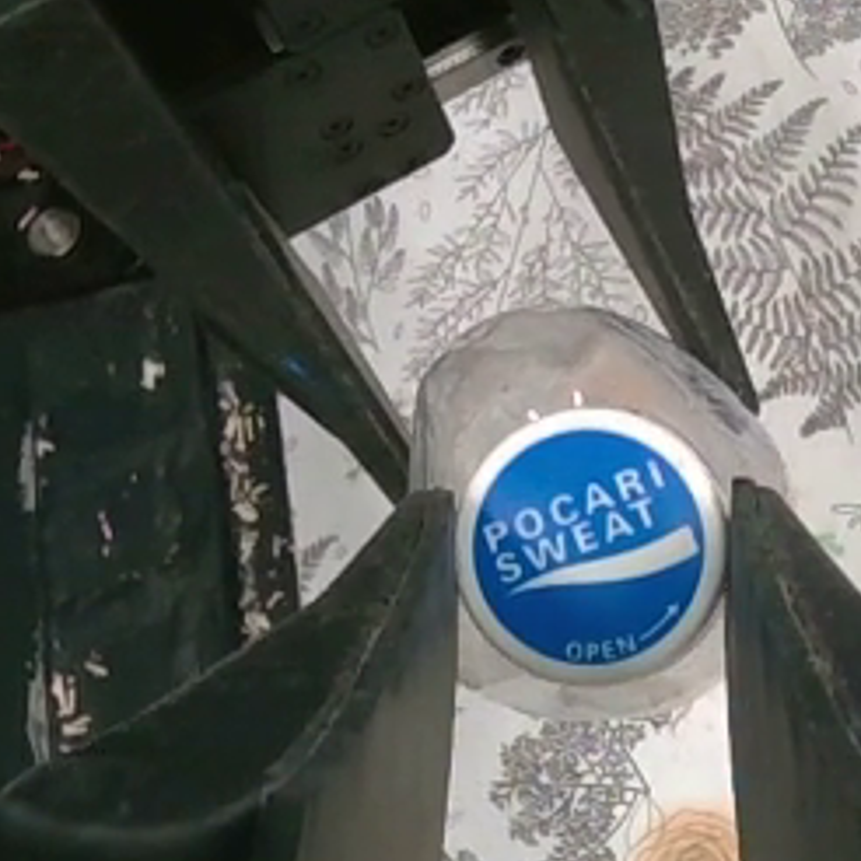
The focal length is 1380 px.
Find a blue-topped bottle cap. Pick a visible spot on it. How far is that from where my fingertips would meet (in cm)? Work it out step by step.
Where the fingertips would meet: pixel (597, 518), depth ≈ 14.9 cm
Blue-topped bottle cap: pixel (589, 537), depth ≈ 13.7 cm
Ahead = object depth - fingertip depth = 13.7 - 14.9 = -1.2 cm
Right of the fingertips ≈ -0.1 cm
Down from the fingertips ≈ 0.0 cm
Straight-line distance = √(ahead² + right² + down²) = √((-1.2)² + (-0.1)² + 0.0²) = 1.2 cm
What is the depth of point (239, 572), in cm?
46.9
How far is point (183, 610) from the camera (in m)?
0.457
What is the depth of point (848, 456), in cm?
44.5
